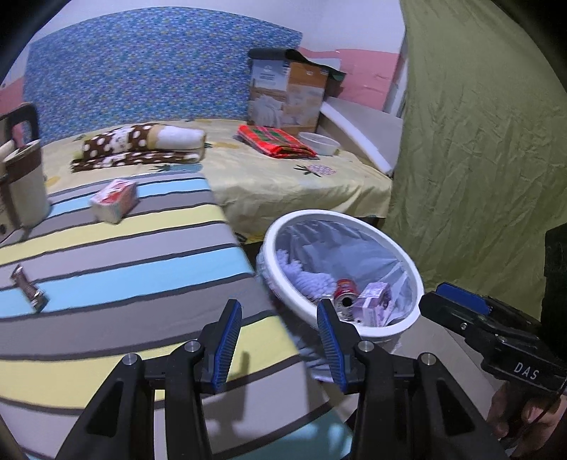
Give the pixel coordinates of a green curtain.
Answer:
(478, 142)

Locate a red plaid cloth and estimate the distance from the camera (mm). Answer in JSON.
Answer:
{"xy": [276, 142], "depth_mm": 848}

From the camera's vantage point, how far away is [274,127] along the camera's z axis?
1129 millimetres

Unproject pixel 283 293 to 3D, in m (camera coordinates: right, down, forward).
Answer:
(0.002, 0.047, 0.221)

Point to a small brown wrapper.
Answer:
(29, 288)

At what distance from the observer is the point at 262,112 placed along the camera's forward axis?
1.162 meters

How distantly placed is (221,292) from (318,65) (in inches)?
51.14

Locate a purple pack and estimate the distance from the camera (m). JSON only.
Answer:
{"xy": [374, 304], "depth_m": 0.259}

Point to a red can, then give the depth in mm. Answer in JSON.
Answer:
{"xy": [346, 294], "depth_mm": 308}

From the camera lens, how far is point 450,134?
632 millimetres

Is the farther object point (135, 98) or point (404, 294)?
point (135, 98)

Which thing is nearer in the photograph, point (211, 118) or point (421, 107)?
point (421, 107)

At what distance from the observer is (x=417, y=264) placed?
0.928m

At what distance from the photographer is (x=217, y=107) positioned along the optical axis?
3.878 feet

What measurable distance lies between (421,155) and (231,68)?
4.037 ft

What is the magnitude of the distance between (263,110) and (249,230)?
93.0 cm

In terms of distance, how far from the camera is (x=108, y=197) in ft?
0.759

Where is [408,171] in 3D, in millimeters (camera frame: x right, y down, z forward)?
(591, -355, 847)

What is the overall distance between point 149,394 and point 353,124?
1.349m

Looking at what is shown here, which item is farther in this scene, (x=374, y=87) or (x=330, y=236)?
(x=374, y=87)

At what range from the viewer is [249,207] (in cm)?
60.1

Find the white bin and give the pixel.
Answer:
[354,318]

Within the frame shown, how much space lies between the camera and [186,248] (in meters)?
0.241
